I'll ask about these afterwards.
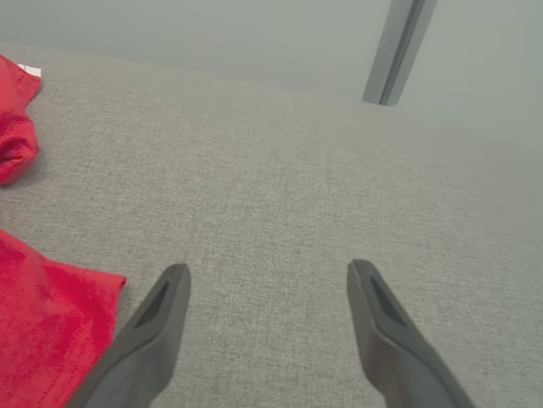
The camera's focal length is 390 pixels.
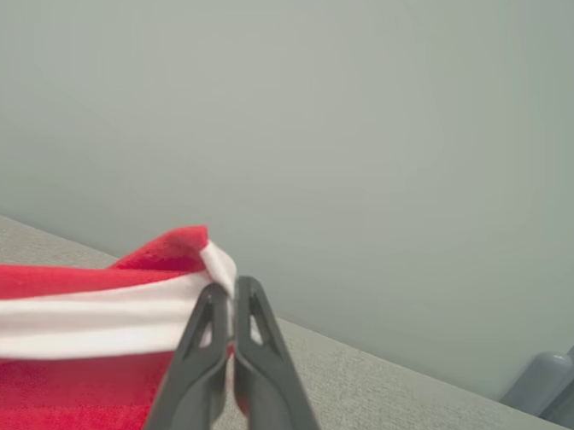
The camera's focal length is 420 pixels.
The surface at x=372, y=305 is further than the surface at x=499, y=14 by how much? ~15.3 centimetres
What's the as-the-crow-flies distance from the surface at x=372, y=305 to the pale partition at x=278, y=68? ~31.6 centimetres
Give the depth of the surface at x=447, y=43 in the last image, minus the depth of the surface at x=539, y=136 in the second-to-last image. -30.7 centimetres
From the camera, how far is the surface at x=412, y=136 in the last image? ~46.9 centimetres
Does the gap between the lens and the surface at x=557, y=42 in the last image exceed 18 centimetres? Yes
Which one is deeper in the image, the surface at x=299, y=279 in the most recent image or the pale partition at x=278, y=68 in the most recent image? The surface at x=299, y=279 in the most recent image
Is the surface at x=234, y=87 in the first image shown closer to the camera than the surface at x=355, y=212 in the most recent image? Yes
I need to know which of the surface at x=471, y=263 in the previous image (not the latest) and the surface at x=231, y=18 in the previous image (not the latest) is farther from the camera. The surface at x=231, y=18 in the previous image (not the latest)
